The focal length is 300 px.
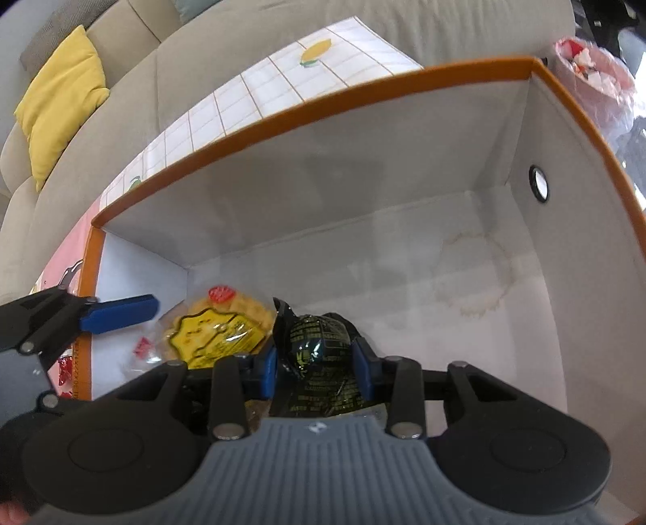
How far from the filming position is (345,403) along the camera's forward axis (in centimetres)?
12.6

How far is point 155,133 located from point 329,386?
0.51 metres

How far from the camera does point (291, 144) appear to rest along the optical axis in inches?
5.52

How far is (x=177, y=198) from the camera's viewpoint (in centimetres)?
16.5

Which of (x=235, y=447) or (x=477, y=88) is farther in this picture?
(x=477, y=88)

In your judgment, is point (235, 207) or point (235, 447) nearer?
point (235, 447)

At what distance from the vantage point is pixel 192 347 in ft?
0.59

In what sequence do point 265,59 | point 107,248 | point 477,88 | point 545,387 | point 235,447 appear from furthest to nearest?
point 265,59 → point 107,248 → point 545,387 → point 477,88 → point 235,447

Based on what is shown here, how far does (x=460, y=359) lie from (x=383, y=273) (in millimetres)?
78

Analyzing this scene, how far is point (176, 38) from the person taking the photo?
57.3cm

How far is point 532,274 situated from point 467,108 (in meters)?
0.12

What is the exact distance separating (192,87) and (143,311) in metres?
0.42

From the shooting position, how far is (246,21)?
42.4cm

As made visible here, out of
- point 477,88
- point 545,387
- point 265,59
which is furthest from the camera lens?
point 265,59

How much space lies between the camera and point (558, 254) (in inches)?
5.33

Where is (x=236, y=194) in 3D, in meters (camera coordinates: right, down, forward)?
(-0.048, -0.046, 0.170)

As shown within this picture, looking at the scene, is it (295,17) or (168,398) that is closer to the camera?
(168,398)

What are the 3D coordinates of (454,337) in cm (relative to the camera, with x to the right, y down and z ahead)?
(8.6, 4.1, 17.7)

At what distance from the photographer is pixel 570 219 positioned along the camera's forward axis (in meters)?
0.11

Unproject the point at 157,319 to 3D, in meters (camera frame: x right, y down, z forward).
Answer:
(-0.133, 0.038, 0.224)

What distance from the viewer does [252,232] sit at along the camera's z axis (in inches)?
8.47

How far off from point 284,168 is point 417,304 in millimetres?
118

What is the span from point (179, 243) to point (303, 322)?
13.2cm
